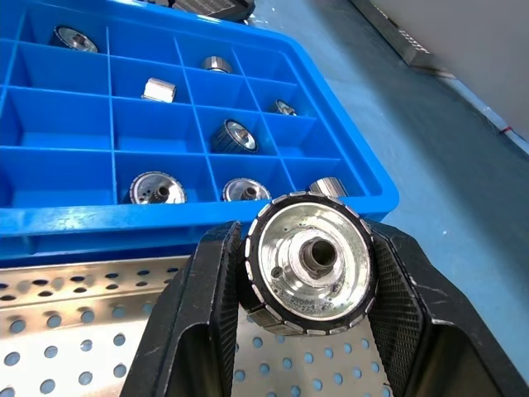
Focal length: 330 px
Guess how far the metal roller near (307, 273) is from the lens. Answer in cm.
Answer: That's 7.7 cm.
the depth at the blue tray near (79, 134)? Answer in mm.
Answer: Approximately 223 mm.
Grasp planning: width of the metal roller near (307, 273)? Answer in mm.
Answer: Looks like 32 mm.
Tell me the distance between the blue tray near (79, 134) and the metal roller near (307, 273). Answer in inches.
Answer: Straight line: 8.3 in.
